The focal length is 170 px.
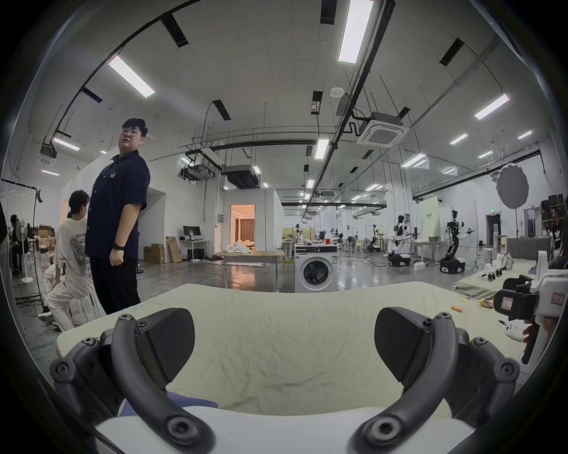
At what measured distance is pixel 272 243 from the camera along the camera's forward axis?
7.273 meters

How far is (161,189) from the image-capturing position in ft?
14.739

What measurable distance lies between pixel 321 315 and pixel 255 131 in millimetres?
7194

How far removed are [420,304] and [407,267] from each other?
439.5 centimetres

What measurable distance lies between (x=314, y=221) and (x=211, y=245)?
5.251 meters

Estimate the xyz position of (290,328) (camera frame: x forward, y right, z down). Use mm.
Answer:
(660, 25, 453)

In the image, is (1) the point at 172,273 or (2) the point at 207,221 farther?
(2) the point at 207,221

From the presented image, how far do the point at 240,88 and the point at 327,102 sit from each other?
9.452ft

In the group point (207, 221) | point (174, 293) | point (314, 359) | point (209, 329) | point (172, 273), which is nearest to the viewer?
point (314, 359)

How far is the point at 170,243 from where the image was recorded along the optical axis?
4774 millimetres

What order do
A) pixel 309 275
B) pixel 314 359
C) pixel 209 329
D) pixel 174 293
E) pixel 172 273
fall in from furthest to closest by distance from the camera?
pixel 172 273 > pixel 309 275 > pixel 174 293 > pixel 209 329 > pixel 314 359

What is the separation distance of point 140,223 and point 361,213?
10305 mm

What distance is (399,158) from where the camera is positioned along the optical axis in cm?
641.5

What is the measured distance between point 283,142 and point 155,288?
4979 mm

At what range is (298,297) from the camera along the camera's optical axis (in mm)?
1066

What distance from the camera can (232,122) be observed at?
556.9 centimetres

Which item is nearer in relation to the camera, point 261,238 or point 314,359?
point 314,359

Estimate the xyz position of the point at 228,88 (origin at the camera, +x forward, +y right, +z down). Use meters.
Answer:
(3.786, -1.708, -4.274)

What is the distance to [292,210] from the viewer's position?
9.002 metres

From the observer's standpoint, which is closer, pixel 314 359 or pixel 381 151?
pixel 314 359

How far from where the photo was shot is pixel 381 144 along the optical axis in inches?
139.35

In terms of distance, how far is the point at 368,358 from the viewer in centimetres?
40.1

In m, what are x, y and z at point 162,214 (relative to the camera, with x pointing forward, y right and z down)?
(4.672, -4.103, -0.444)
